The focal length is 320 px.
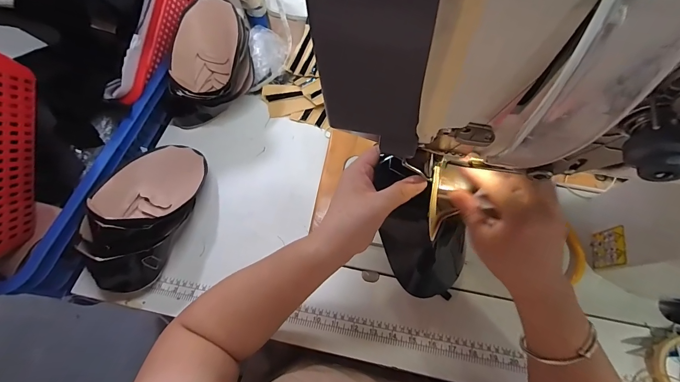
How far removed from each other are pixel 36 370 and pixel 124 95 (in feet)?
3.635

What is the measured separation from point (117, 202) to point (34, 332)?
1066 millimetres

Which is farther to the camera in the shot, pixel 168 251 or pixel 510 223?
pixel 168 251

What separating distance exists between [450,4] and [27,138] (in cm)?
57.9

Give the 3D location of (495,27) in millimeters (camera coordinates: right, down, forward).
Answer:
(56, -59, 117)

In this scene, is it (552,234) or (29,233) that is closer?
(552,234)

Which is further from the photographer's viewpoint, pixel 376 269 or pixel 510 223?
pixel 376 269

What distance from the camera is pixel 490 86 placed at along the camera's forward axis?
0.145 m

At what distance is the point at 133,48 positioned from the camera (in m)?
0.524

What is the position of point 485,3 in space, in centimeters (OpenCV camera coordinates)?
(4.9, -6.4, 11.0)

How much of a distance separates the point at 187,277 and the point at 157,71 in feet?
1.253

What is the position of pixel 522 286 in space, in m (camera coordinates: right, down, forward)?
(0.169, 0.089, 0.299)

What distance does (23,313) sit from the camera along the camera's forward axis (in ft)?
3.778

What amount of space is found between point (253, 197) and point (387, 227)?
266mm

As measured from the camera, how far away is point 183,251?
1.591ft

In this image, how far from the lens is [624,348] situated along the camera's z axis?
1.331 feet

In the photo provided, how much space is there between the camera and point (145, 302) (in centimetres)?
45.0

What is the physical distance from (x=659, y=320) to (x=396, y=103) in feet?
1.629

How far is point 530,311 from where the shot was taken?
0.997ft

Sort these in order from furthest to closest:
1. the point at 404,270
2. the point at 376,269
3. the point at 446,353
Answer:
the point at 376,269 > the point at 446,353 > the point at 404,270

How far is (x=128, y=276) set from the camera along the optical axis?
425mm

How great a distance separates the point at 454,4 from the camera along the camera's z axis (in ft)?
0.371

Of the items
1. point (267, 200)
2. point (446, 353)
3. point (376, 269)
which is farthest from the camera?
point (267, 200)
